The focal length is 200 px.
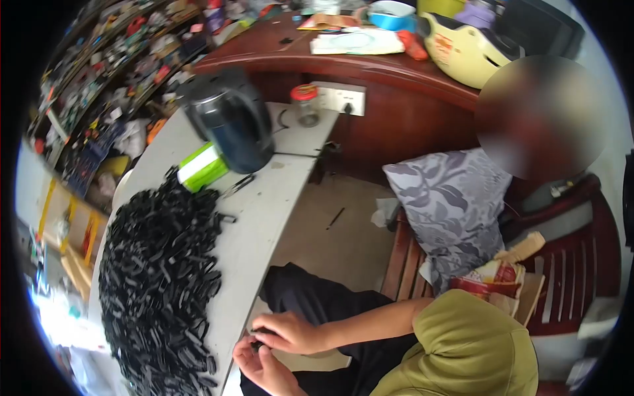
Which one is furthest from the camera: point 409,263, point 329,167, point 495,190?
point 329,167

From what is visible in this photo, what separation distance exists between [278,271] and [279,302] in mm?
78

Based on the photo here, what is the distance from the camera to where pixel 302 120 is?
0.565 meters

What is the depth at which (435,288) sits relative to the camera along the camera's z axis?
0.547 m

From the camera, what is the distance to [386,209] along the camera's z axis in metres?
1.030

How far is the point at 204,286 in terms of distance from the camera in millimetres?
352

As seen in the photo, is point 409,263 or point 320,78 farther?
point 409,263

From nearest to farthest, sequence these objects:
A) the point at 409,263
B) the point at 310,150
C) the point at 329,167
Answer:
the point at 310,150 → the point at 409,263 → the point at 329,167

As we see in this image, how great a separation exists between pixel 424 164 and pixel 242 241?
0.445 meters

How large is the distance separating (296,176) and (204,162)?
242mm

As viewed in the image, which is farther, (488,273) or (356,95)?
(356,95)

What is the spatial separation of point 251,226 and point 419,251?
0.526 m

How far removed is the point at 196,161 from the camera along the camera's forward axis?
0.441 m

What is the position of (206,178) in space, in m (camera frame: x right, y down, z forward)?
(-0.320, -0.055, 0.460)

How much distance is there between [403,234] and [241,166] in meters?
0.544

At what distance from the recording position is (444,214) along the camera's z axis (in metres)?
0.436

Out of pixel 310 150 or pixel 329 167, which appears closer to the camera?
pixel 310 150

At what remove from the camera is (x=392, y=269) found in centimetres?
60.8

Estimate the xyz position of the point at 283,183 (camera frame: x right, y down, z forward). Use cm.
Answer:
(-11.0, -3.8, 48.4)

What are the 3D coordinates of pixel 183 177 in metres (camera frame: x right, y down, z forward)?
(-0.375, -0.056, 0.423)

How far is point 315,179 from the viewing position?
3.653ft

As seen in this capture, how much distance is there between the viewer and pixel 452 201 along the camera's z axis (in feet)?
1.338

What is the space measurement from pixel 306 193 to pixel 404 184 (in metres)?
0.700
